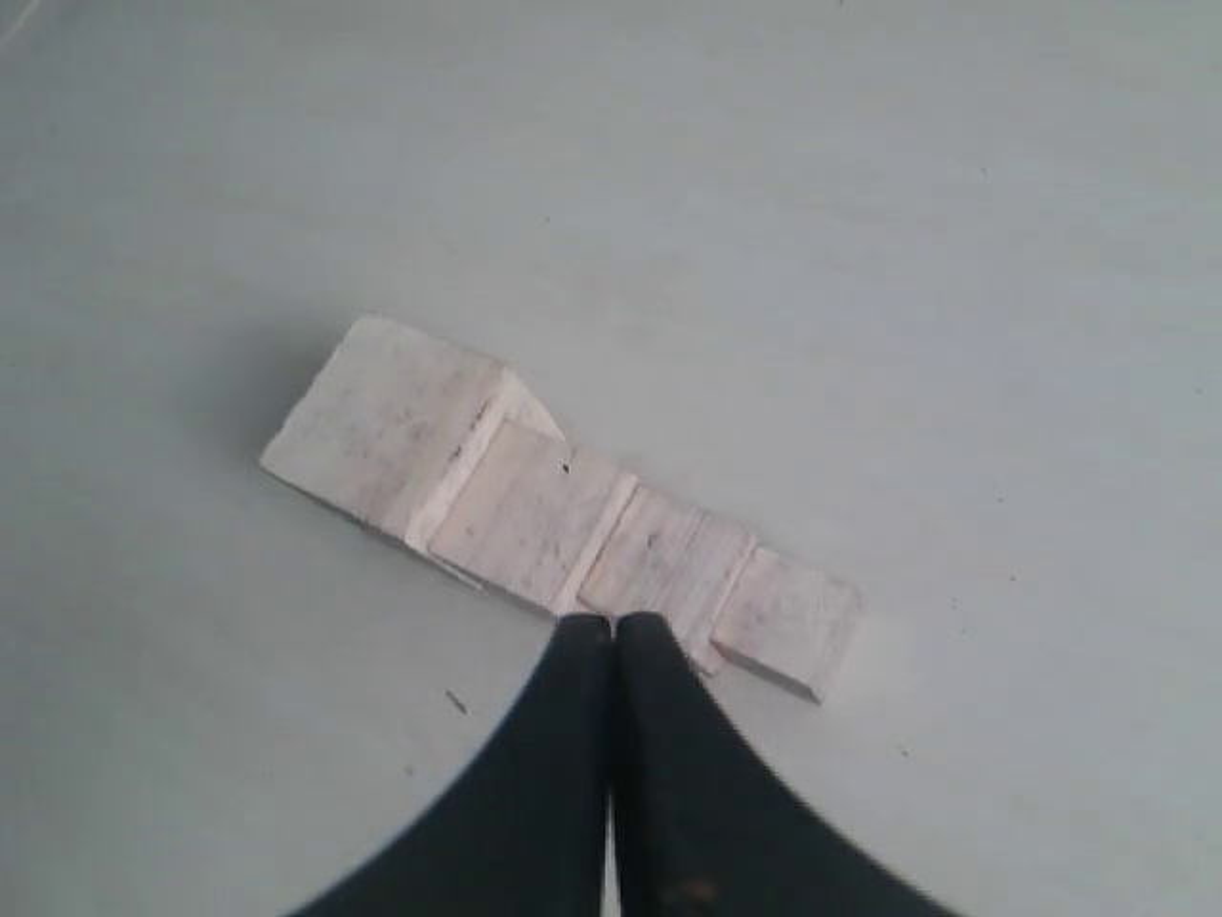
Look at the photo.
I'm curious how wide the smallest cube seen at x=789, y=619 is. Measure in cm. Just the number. 5
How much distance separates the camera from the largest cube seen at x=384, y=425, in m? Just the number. 0.37
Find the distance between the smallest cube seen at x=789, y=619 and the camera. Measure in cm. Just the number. 33
